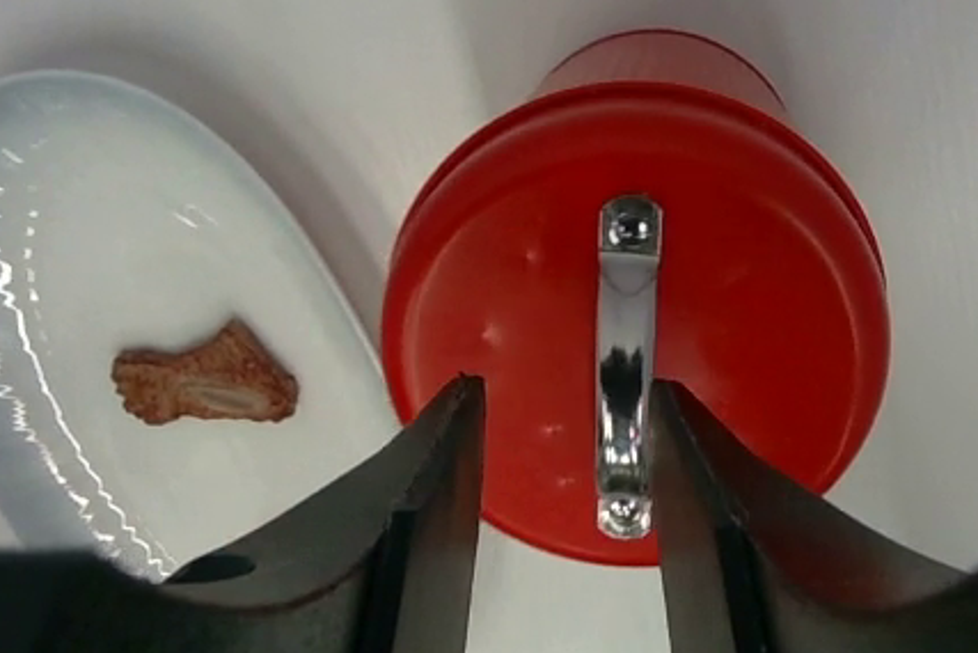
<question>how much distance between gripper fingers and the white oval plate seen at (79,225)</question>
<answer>28.8 centimeters</answer>
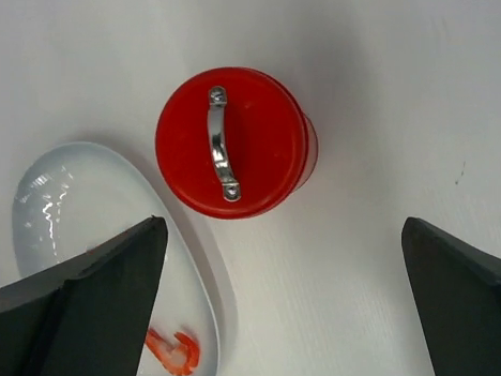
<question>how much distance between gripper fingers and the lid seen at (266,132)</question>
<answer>14.1 centimeters</answer>
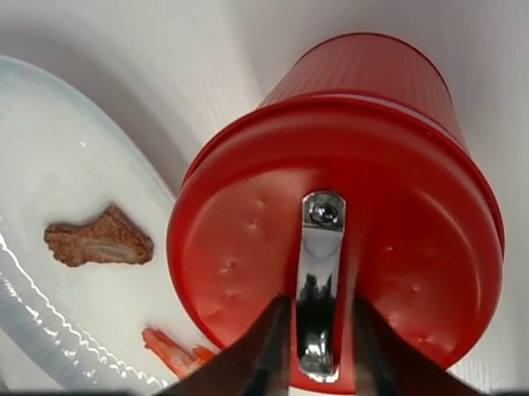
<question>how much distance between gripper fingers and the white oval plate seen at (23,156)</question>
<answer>27.3 centimeters</answer>
